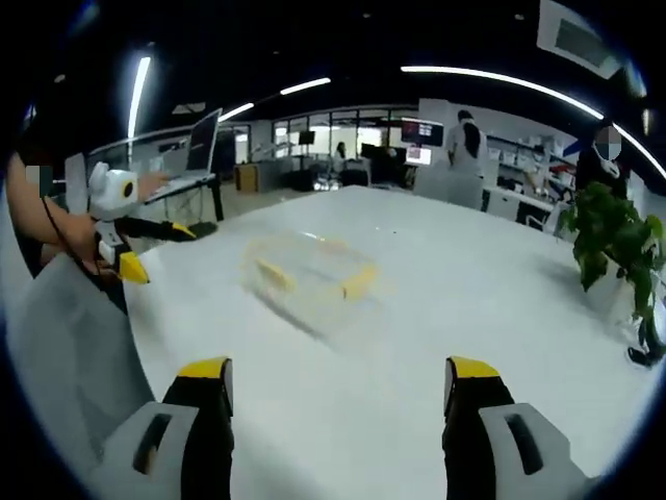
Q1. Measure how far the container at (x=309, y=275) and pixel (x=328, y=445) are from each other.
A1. 278 mm

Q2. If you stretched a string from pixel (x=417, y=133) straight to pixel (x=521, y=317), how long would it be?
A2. 3463 mm

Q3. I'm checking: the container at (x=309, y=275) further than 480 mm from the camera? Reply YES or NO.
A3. NO

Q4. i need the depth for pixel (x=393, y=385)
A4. 193 mm

